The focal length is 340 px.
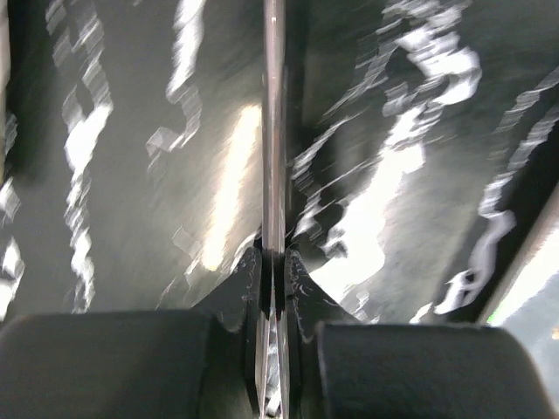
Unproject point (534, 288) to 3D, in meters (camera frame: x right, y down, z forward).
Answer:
(0.106, 0.032, 0.141)

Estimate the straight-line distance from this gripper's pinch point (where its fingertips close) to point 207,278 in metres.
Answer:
0.038

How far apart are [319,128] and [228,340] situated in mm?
99

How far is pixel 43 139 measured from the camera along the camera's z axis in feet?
0.483

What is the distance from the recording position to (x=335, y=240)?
14.9cm

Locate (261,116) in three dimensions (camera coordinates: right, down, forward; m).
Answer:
(-0.008, -0.038, 0.134)

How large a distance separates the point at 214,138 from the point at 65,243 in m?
0.094

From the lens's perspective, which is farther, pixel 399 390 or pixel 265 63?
pixel 265 63

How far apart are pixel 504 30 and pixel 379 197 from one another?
0.072 metres

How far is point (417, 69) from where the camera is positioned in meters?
0.123

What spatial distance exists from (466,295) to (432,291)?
0.015 metres

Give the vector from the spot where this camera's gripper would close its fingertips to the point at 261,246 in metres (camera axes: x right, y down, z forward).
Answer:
(-0.007, -0.004, 0.003)

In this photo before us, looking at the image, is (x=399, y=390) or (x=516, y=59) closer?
(x=399, y=390)

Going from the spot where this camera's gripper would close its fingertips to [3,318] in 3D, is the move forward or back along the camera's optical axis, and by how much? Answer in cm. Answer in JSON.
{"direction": "forward", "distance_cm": 3.6}

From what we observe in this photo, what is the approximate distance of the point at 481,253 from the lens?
0.144m

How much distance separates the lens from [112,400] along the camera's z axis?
0.030 metres

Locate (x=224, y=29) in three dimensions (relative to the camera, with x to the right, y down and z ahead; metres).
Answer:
(-0.021, -0.068, 0.125)

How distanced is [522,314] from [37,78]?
0.228m

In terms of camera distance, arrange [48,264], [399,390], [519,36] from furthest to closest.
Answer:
[48,264] > [519,36] > [399,390]

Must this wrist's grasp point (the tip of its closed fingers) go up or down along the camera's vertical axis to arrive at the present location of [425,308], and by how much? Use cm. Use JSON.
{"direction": "down", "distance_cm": 2.5}

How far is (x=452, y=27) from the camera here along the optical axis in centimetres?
11.7

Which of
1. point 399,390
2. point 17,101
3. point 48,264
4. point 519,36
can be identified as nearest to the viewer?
point 399,390

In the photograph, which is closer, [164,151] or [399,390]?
[399,390]

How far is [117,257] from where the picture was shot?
164 millimetres

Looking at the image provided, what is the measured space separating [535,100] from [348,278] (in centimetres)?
10.0

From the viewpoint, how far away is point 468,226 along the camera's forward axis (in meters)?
0.141

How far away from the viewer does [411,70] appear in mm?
123
